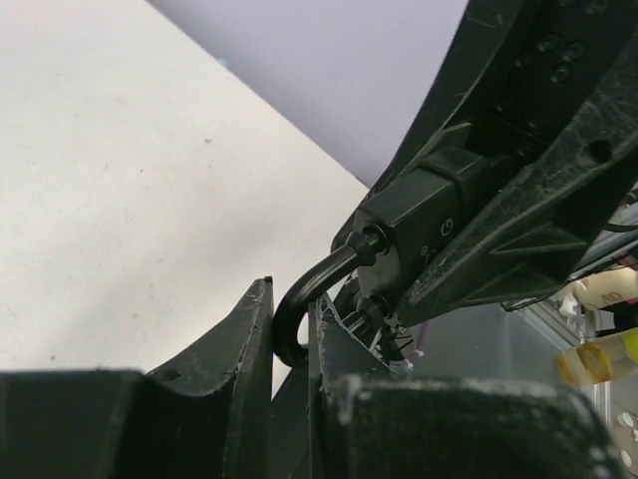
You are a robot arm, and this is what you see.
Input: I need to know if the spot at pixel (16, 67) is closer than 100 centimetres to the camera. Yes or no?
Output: yes
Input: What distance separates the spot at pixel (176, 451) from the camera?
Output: About 4.2 centimetres.
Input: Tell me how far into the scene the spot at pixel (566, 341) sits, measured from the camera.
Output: It's roughly 91.0 centimetres from the lens.
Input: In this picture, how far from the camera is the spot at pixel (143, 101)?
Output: Around 67.8 centimetres.
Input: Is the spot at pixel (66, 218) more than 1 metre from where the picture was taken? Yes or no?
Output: no
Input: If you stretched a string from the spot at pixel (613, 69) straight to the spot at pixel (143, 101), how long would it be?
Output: Close to 68.1 centimetres.
